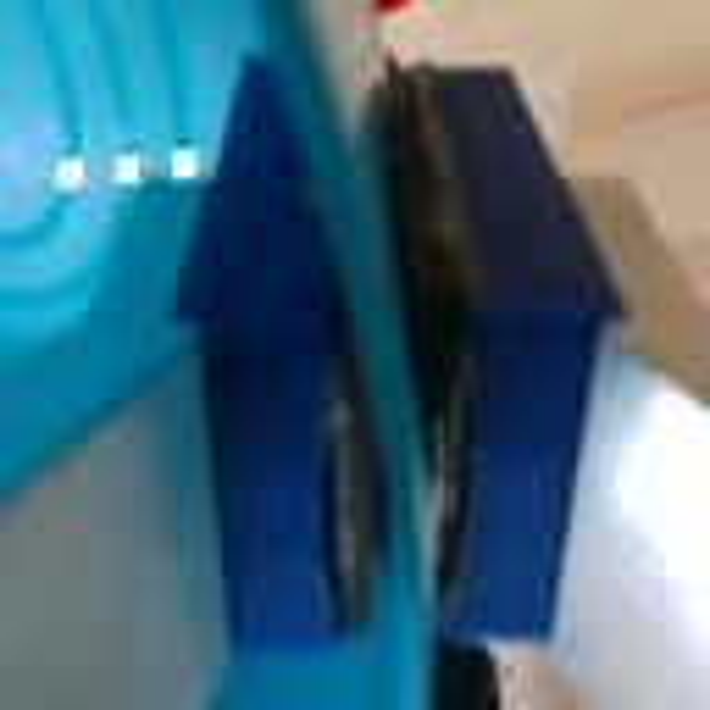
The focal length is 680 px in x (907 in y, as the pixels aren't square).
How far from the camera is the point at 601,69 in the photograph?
31.1cm

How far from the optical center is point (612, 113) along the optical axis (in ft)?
1.05

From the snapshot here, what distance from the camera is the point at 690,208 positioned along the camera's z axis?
0.34m

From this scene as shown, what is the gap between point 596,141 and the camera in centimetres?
32.6

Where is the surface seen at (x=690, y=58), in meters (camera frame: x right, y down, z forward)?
(0.147, -0.097, 0.305)

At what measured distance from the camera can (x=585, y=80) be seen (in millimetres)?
313

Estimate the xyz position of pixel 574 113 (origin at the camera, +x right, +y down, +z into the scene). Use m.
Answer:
(0.101, -0.083, 0.321)

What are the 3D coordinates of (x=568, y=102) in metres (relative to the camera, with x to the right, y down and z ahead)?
(0.098, -0.087, 0.319)

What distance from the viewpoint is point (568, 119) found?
322 millimetres

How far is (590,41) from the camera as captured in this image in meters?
0.31

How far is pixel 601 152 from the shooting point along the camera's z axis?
329 millimetres

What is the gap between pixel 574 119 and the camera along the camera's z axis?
1.057 ft
